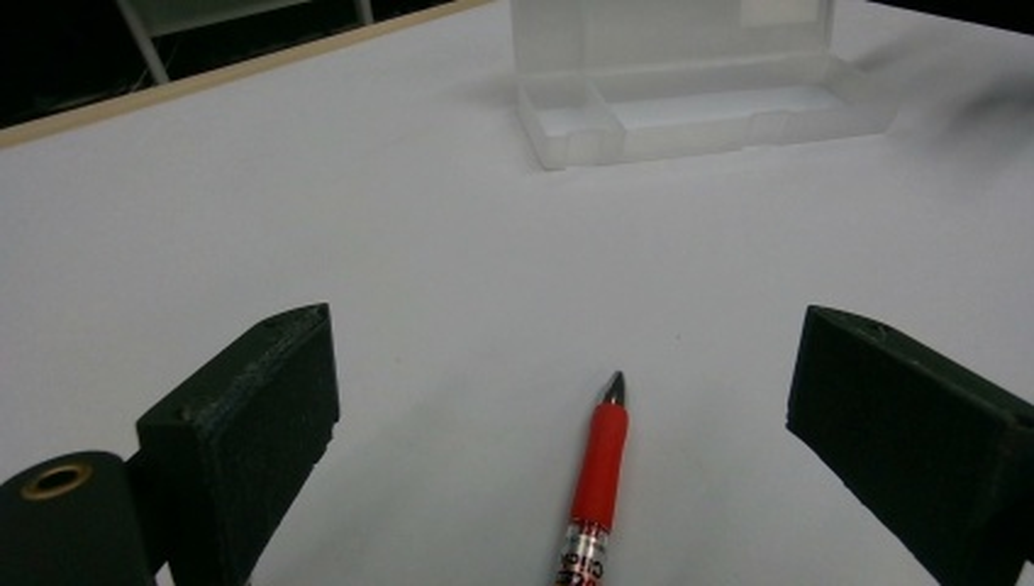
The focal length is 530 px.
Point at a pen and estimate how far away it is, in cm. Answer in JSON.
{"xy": [584, 555], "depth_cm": 13.9}
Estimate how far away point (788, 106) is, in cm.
33.8
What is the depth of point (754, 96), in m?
0.35
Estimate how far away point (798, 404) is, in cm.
9.7
